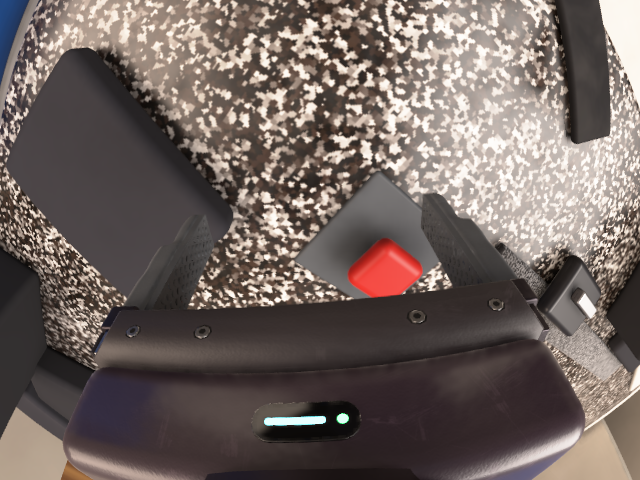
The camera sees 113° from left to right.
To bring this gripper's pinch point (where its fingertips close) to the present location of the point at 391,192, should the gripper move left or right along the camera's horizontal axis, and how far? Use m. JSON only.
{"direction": "right", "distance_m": 0.055}

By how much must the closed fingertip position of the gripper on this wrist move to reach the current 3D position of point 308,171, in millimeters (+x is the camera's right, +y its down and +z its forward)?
(-5, -38, 63)

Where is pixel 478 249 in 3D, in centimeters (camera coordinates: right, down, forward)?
(5.9, 0.4, 11.0)

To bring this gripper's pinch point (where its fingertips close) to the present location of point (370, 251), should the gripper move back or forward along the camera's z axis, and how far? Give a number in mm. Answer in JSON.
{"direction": "forward", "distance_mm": 62}

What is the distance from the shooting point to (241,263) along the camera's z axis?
0.27m

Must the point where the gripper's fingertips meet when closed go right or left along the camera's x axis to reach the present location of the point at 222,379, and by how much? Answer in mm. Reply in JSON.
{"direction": "left", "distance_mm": 17}

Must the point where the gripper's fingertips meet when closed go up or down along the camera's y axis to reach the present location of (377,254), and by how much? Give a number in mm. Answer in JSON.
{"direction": "down", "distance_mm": 20}

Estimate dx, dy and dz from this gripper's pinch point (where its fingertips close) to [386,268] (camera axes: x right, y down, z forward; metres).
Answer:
(0.050, 0.030, 0.060)

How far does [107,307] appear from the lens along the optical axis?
0.30 metres

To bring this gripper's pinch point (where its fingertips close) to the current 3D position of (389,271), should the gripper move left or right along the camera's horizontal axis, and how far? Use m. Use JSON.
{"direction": "right", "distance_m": 0.052}

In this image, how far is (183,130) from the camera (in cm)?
20.6

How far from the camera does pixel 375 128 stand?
211 mm

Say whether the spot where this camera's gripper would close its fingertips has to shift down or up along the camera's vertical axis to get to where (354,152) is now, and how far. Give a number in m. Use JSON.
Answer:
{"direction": "up", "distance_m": 0.051}

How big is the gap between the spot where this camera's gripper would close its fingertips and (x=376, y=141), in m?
0.09

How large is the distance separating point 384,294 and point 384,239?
4.3 cm

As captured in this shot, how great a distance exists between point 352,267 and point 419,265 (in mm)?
50

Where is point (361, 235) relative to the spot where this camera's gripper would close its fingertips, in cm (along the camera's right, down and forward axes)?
(3.5, 0.7, 8.5)

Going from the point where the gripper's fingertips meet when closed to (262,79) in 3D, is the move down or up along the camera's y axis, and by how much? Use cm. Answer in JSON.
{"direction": "up", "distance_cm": 9.4}

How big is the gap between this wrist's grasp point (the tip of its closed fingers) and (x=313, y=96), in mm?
91
